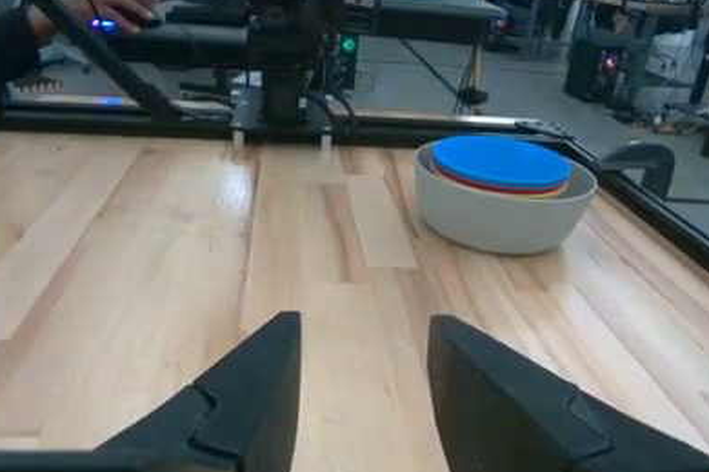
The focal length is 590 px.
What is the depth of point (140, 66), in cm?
107.1
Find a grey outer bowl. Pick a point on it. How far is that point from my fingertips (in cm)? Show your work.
Where the fingertips would meet: pixel (377, 335), depth ≈ 10.9 cm
Grey outer bowl: pixel (493, 222), depth ≈ 48.3 cm
Forward = object depth - fingertip depth = 48.3 - 10.9 = 37.4 cm
Right of the fingertips ≈ 13.1 cm
Down from the fingertips ≈ -2.9 cm
Total distance = √(forward² + right² + down²) = √(37.4² + 13.1² + (-2.9)²) = 39.7 cm
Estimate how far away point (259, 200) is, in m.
0.574
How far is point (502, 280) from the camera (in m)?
0.465
